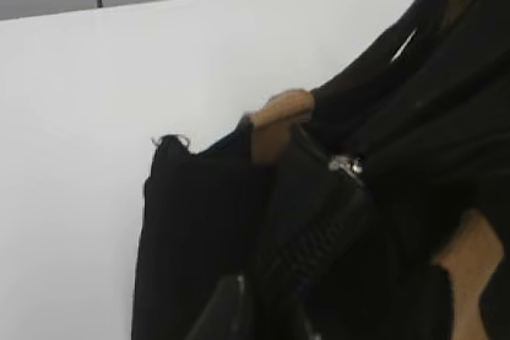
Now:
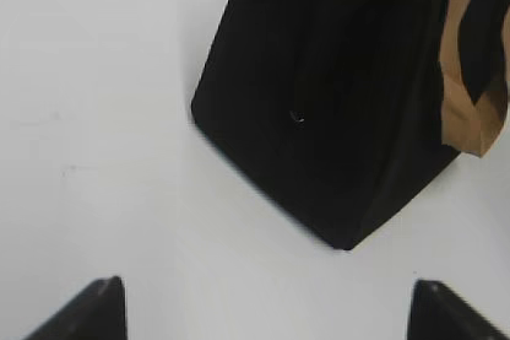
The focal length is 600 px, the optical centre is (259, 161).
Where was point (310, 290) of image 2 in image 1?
out of view
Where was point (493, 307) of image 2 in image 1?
out of view
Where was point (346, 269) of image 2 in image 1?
out of view
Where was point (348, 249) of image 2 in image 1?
out of view
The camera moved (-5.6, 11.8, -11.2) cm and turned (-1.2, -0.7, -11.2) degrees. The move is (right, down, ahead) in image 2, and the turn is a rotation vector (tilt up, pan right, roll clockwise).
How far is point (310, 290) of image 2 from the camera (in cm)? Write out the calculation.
In image 1: out of view, so can't triangulate
Depth ≈ 38.7 cm
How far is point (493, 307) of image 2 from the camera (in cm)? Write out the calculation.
In image 1: out of view, so can't triangulate
Depth ≈ 39.5 cm
